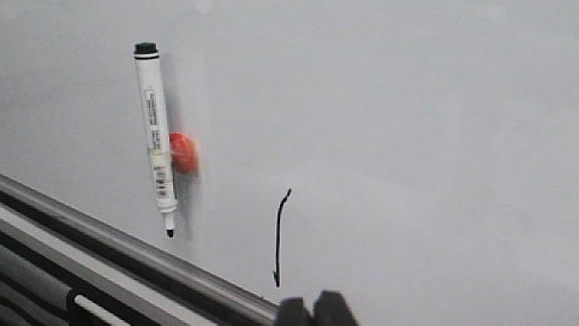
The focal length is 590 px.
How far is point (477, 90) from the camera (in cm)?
26.8
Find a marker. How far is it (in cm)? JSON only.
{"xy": [145, 52], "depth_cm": 37.6}
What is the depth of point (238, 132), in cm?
37.5
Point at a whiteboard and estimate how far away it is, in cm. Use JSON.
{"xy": [460, 77], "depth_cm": 27.1}
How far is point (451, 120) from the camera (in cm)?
28.1
